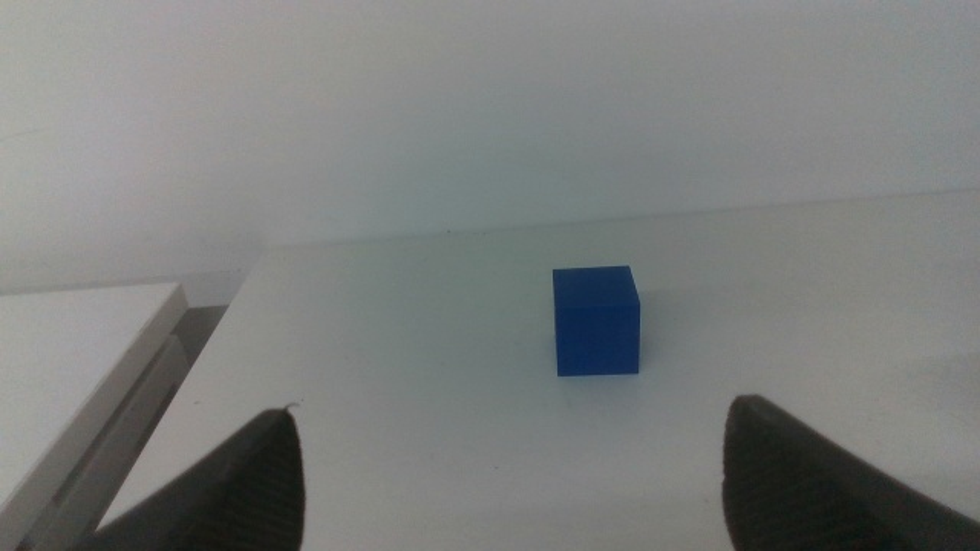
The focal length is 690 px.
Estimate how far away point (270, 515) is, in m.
0.103
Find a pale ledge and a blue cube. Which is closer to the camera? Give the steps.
Pale ledge: pixel (92, 368), depth: about 49.2 cm
Blue cube: pixel (594, 320), depth: about 40.4 cm
Comparison: 40.4 < 49.2
Closer: blue cube
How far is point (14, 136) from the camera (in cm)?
59.1
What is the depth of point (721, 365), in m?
0.427
